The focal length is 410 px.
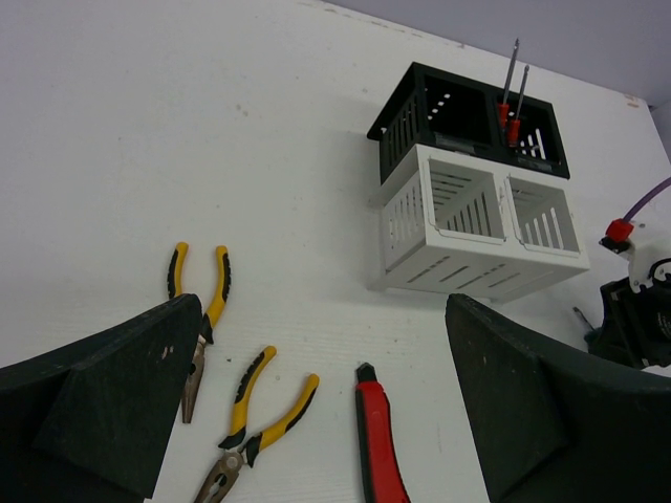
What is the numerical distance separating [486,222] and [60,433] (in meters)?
0.387

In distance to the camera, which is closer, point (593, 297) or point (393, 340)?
point (393, 340)

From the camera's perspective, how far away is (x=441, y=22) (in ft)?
2.134

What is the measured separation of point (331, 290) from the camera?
0.442 m

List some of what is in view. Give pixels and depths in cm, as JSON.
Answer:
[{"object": "pliers", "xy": [240, 416], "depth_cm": 35.9}]

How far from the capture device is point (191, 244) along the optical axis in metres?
0.411

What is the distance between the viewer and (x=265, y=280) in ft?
1.386

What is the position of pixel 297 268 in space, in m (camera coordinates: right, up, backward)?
(-0.044, -0.013, -0.439)

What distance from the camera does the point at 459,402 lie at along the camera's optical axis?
44.2 centimetres

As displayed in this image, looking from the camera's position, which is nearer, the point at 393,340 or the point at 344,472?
the point at 344,472

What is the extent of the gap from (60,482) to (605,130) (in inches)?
34.75

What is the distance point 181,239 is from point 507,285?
0.343m

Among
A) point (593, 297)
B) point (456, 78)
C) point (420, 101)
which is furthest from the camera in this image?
point (593, 297)

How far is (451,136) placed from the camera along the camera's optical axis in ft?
1.316

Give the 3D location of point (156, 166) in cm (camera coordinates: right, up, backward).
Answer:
(-19.1, 9.6, -43.0)

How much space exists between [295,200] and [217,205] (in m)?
0.086

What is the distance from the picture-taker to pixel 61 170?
0.396 metres

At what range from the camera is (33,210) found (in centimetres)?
37.5
